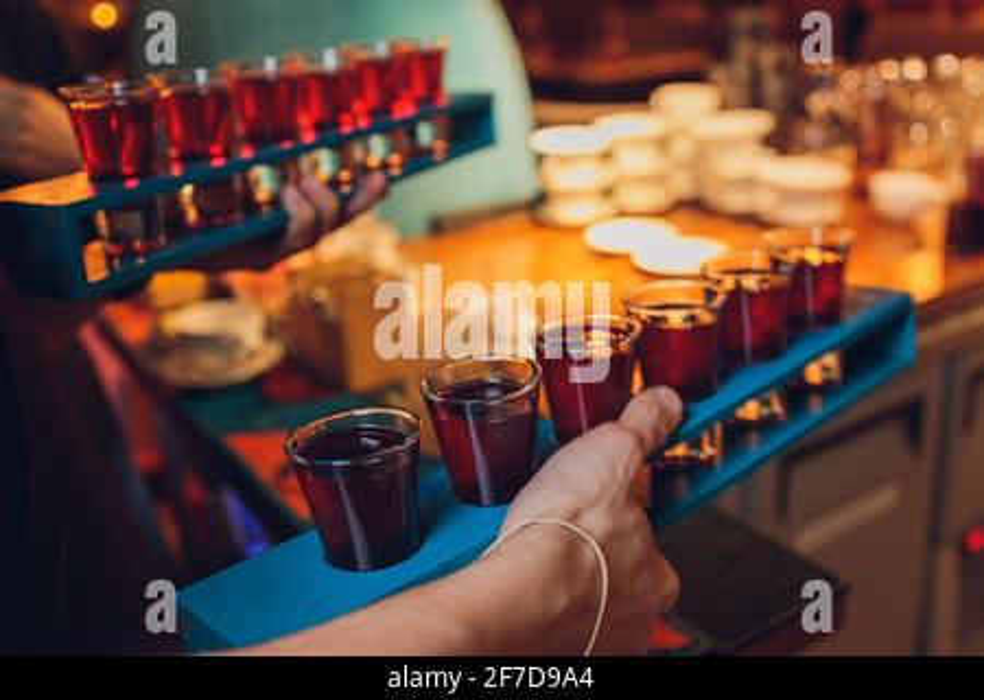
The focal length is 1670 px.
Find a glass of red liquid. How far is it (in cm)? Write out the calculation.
Pixel: (681, 353)
Opposite edges: (670, 281), (698, 464)
Size in the image = sqrt((698 - 670)**2 + (464 - 281)**2) = 185 px
True size ~ 10.3 cm
Depth = focal length * true size / size in the image = 1670 * 10.3 / 185 = 93.0 cm
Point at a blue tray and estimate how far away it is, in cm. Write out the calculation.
Pixel: (462, 532)
Opposite edges: (186, 637), (915, 342)
Size in the image = sqrt((915 - 186)**2 + (637 - 342)**2) = 786 px
True size ~ 38.6 cm
Depth = focal length * true size / size in the image = 1670 * 38.6 / 786 = 82.0 cm
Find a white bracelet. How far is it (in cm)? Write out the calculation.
Pixel: (584, 539)
Opposite edges: (525, 521), (606, 604)
Size in the image = sqrt((606 - 525)**2 + (604 - 521)**2) = 116 px
True size ~ 5.4 cm
Depth = focal length * true size / size in the image = 1670 * 5.4 / 116 = 77.7 cm
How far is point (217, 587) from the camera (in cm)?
80.5
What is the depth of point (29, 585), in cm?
90.1
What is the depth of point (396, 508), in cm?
80.4
